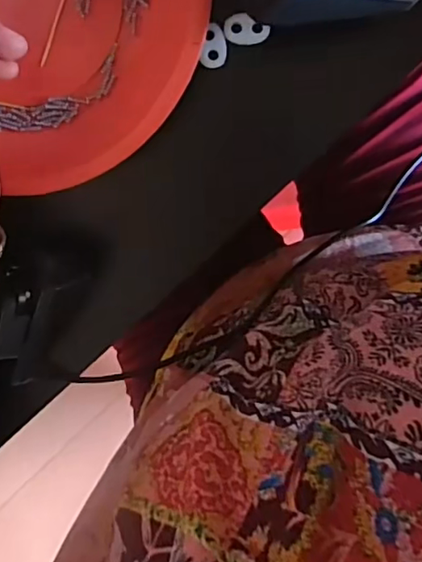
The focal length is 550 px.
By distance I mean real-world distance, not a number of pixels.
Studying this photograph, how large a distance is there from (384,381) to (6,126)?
21.9 cm

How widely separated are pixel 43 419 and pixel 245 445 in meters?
1.123

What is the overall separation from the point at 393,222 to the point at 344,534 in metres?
0.286

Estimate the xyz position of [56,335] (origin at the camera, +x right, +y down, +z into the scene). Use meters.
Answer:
(-0.092, 0.028, 0.317)

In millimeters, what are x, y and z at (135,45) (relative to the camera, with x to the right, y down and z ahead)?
(-40, -123, 265)

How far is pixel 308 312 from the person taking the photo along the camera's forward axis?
325mm

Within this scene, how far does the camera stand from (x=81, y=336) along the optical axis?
325 millimetres

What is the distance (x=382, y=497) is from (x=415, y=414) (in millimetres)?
34

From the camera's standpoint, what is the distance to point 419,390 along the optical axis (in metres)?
0.248

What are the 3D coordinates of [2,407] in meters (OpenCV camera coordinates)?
(-0.120, 0.068, 0.314)

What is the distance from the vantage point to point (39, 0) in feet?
0.849

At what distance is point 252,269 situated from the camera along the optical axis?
1.530 feet

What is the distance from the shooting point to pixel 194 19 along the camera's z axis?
242 millimetres

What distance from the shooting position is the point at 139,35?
263mm

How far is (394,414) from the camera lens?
0.246m

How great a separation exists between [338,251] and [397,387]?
0.183 metres

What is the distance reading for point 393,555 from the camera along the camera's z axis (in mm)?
217
